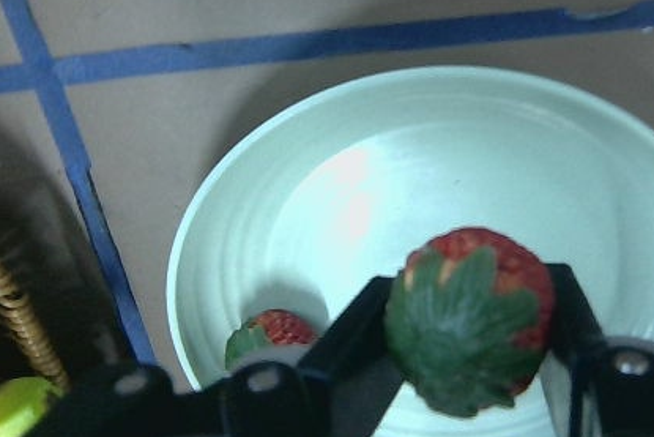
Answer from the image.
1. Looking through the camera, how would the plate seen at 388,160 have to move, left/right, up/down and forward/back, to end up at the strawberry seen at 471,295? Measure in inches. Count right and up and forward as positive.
(0.7, -0.7, -4.8)
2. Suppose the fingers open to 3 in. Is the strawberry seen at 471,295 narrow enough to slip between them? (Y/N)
Y
